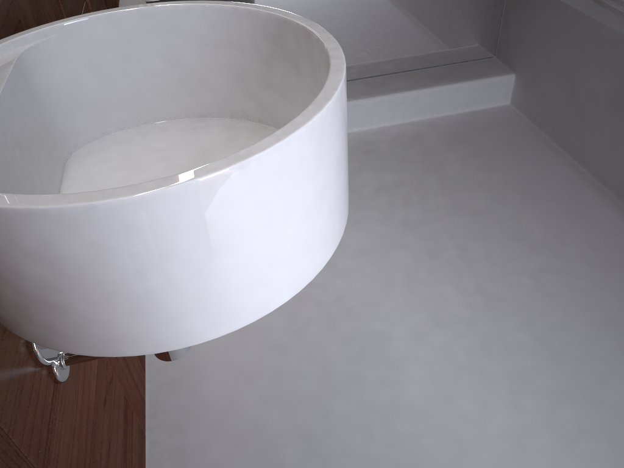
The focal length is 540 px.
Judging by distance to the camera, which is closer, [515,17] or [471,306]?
[471,306]

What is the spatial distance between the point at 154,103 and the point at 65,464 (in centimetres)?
49

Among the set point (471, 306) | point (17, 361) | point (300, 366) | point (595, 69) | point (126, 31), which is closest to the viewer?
point (17, 361)

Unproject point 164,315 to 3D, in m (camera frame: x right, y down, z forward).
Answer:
(-0.12, 0.07, 0.44)

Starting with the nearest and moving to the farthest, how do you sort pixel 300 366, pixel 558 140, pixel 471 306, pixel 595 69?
pixel 300 366
pixel 471 306
pixel 595 69
pixel 558 140

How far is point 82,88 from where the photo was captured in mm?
686

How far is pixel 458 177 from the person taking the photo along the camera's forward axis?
182 cm

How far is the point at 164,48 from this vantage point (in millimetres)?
695

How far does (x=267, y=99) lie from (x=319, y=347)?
772 mm

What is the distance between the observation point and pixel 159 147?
0.71m

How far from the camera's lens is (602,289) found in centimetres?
141

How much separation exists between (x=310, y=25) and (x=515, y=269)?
1113mm

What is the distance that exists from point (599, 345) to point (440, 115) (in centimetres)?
114

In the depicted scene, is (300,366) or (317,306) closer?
(300,366)

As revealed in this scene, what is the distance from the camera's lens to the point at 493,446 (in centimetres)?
111

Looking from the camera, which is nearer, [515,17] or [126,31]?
[126,31]

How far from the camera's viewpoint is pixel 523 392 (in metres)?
1.20

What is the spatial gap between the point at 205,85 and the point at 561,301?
109cm

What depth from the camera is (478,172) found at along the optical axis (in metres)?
1.84

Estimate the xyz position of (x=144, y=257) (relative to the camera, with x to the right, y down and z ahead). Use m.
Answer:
(-0.12, 0.02, 0.40)

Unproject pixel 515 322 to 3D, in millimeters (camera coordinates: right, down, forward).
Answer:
(507, 220, 1349)

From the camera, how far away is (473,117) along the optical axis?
2.11 m

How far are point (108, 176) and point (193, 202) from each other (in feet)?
1.08
